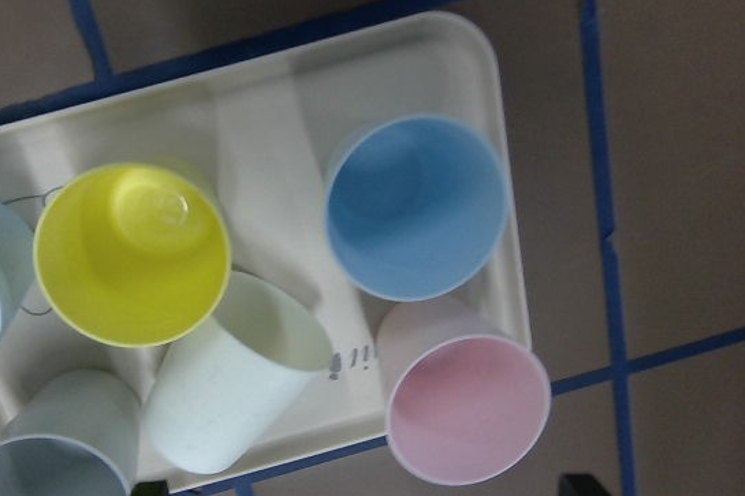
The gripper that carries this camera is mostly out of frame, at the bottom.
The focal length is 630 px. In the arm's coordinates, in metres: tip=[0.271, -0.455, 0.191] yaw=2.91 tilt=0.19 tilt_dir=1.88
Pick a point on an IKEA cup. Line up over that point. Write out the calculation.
IKEA cup: pixel (418, 185)
Where the gripper would land: (301, 274)
Offset right in the picture ≈ 0.060 m
Offset up in the picture ≈ 0.049 m
Picture right, in the arm's axes = (cos(yaw), sin(yaw)) = (cos(2.91), sin(2.91)) = (-0.973, 0.230)
Picture up, in the arm's axes = (-sin(yaw), cos(yaw)) = (-0.230, -0.973)
Move = offset right × picture right + offset up × picture up = 0.060 × (-0.973, 0.230) + 0.049 × (-0.230, -0.973) = (-0.070, -0.034) m
Target = tip + move = (0.271, -0.455) + (-0.070, -0.034) = (0.201, -0.489) m
Length of the move = √((-0.070)² + (-0.034)²) = 0.078 m
Lined up before moving (within 0.02 m)? 0.078 ≥ 0.02, so no
